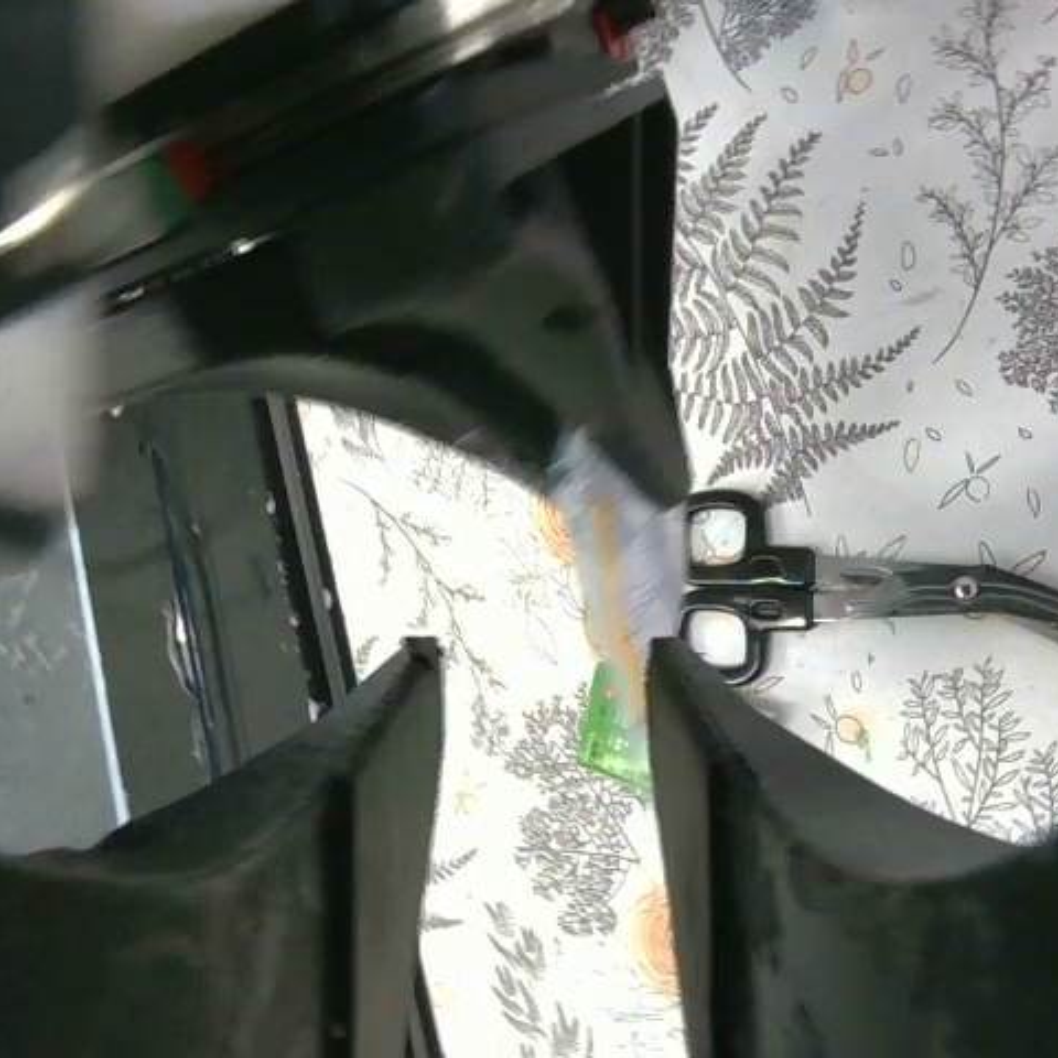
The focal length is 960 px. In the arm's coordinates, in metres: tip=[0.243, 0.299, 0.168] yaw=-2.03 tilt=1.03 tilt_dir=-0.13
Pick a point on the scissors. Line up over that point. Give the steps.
Scissors: pixel (790, 589)
Going straight down, the gripper lands at: (804, 633)
Error right in the picture: about -0.004 m
Error up in the picture: about 0.013 m
Picture right, in the arm's axes = (cos(yaw), sin(yaw)) = (cos(-2.03), sin(-2.03)) = (-0.443, -0.896)
Picture up, in the arm's axes = (-sin(yaw), cos(yaw)) = (0.896, -0.443)
Move = error right * picture right + error up * picture up = -0.004 * (-0.443, -0.896) + 0.013 * (0.896, -0.443) = (0.013, -0.002) m
Target = tip + move = (0.243, 0.299) + (0.013, -0.002) = (0.256, 0.297) m
Distance to move = sqrt(0.013^2 + (-0.002)^2) = 0.013 m
Lined up before the move (within 0.02 m)? 0.013 < 0.02, so yes
